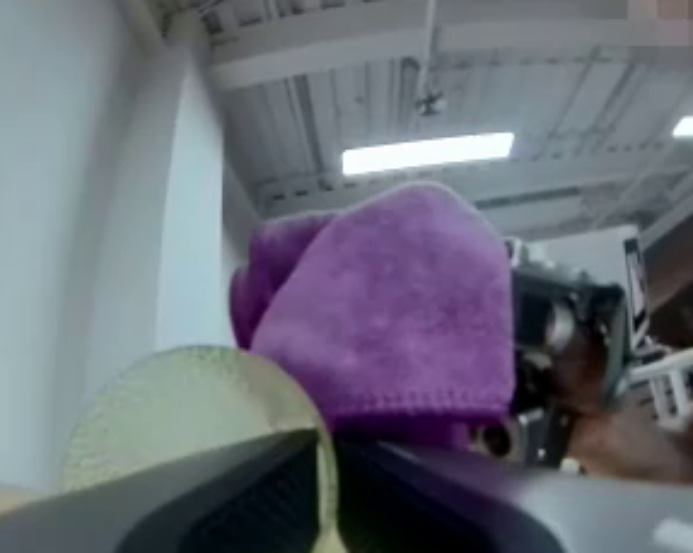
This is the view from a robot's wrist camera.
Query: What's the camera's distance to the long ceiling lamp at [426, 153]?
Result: Somewhere near 2.311 metres.
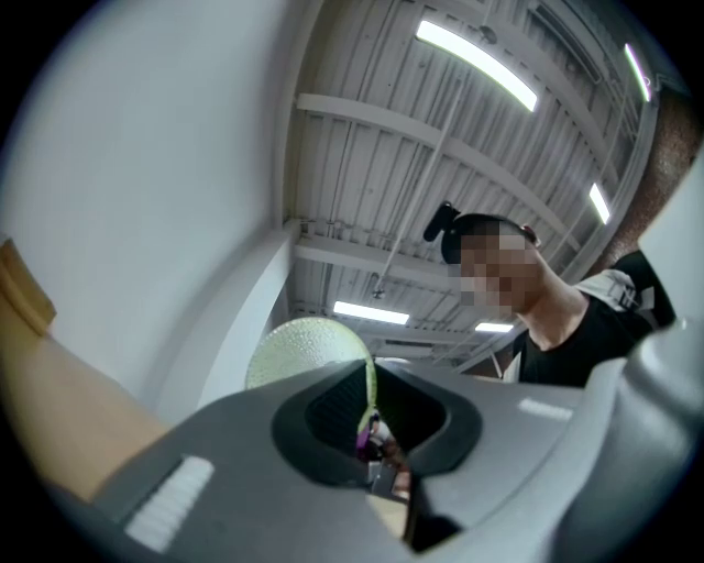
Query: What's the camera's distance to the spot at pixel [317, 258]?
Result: Somewhere near 2.032 metres.
